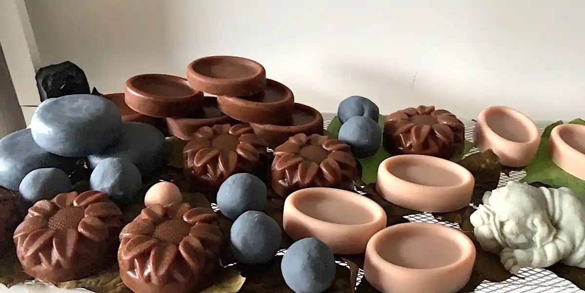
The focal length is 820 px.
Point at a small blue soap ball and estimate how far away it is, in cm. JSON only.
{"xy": [254, 238], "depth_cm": 57.6}
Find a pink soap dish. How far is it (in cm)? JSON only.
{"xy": [333, 218], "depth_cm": 61.1}
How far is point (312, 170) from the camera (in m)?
0.65
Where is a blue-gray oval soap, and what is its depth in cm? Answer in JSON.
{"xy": [75, 125], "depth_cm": 63.0}
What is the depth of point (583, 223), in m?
0.60
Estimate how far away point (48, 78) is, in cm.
76.0
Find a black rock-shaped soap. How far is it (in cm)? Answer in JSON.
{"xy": [61, 80], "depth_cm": 76.2}
